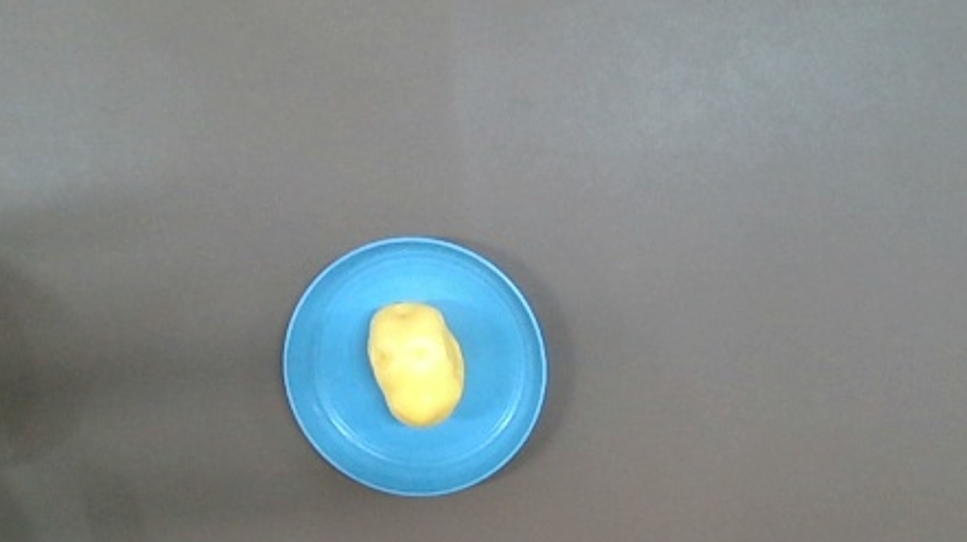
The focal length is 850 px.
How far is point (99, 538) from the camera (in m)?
0.693
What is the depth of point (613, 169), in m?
0.613
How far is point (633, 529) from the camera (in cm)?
66.8
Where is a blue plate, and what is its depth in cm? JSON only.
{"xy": [346, 420], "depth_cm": 64.9}
